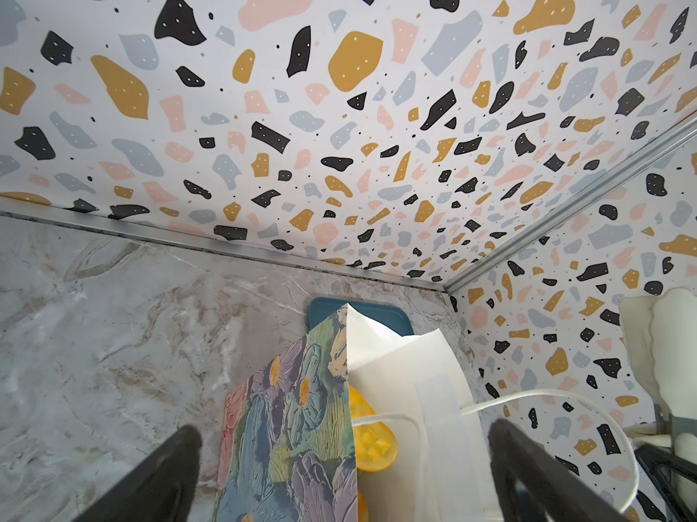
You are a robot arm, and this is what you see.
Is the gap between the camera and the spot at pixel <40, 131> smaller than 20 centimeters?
no
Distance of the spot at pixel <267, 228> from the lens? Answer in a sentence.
I'd say 54 centimeters.
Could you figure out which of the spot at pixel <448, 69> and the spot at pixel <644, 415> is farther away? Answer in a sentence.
I think the spot at pixel <644, 415>.
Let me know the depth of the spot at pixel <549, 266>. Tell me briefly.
74 centimeters or so.
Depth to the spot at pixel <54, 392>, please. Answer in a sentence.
The depth is 29 centimeters.
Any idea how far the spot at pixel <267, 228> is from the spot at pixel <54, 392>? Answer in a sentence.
My estimate is 35 centimeters.
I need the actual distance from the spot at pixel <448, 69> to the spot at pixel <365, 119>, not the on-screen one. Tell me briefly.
12 centimeters or so.
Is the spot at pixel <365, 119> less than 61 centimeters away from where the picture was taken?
yes
